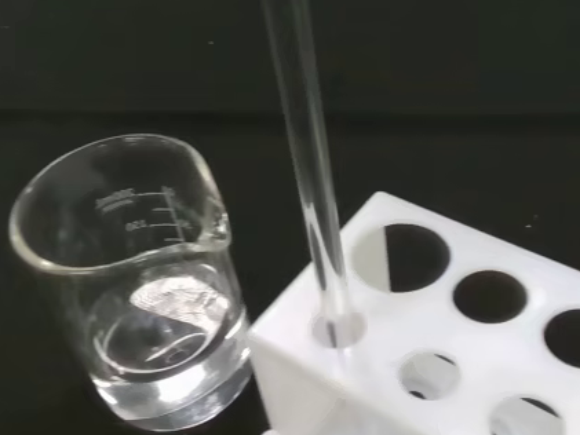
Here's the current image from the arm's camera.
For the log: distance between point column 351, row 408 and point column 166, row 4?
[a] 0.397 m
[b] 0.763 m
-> a
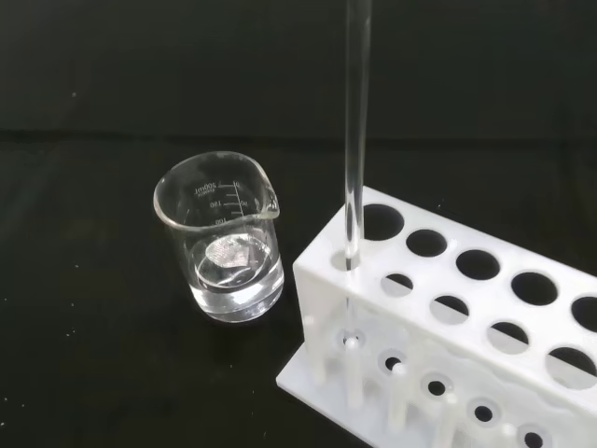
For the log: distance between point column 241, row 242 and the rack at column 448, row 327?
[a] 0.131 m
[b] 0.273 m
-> a
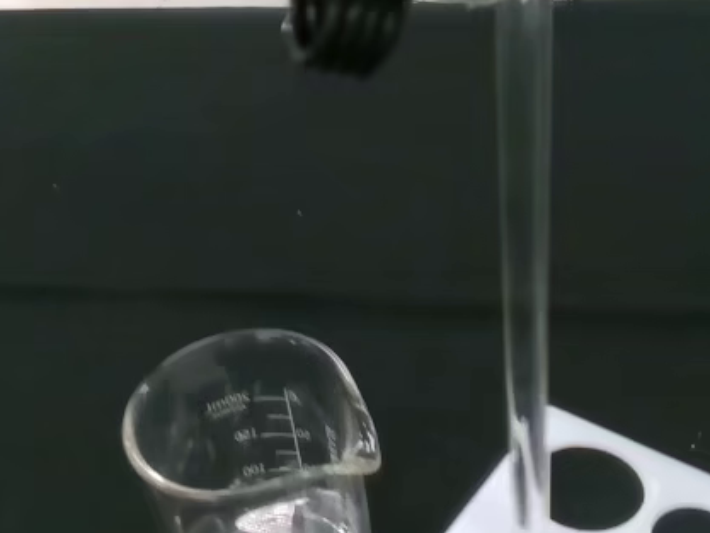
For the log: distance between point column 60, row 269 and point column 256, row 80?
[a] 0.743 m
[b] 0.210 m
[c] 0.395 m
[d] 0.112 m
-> b
